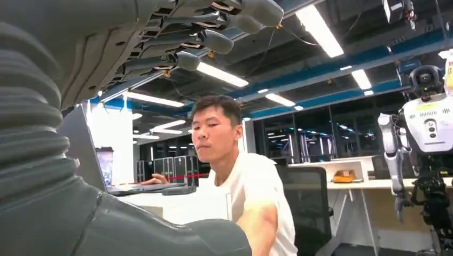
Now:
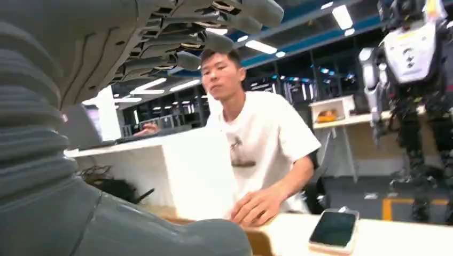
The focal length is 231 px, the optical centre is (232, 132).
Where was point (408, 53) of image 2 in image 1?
[430, 123]
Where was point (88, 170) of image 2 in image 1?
hidden
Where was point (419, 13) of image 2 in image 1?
[439, 86]
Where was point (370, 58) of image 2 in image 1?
[389, 124]
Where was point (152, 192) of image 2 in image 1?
hidden
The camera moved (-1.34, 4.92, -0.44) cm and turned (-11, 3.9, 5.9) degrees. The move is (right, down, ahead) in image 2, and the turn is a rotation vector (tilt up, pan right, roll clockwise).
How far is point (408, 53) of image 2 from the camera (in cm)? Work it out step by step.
In image 1: (430, 123)
Lens distortion: small
With the camera's turn undone = (430, 123) rotated by (11, -3.9, -5.9) degrees = (406, 60)
Parallax in y = 60 − 53 = 7 px, too small to triangulate
Depth by eye ≈ 133.5 cm
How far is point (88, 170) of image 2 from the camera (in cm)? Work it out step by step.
In image 1: hidden, so can't triangulate
Depth by eye ≈ 89.1 cm
